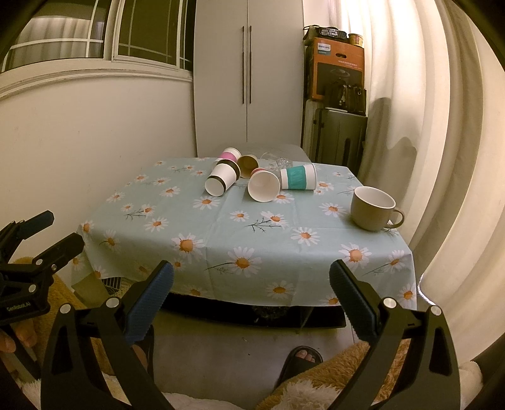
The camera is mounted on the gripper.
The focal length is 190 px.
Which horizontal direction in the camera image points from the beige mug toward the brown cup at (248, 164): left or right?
Left

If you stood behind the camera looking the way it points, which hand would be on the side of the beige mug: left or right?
Right

